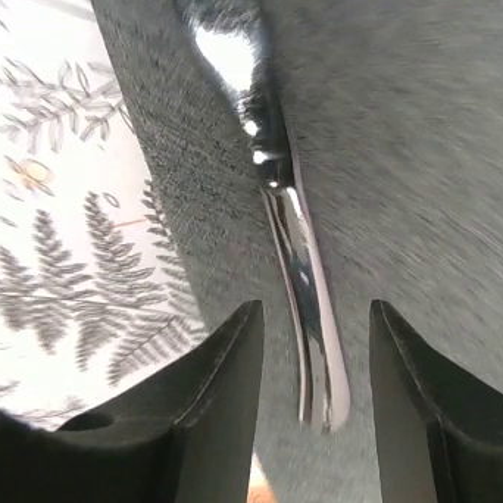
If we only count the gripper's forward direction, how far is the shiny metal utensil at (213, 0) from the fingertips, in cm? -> About 4.9 centimetres
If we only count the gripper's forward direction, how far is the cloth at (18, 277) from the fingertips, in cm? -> About 3.0 centimetres
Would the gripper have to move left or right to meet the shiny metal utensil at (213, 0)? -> Left
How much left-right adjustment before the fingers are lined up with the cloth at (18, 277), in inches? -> Left 3.9 inches
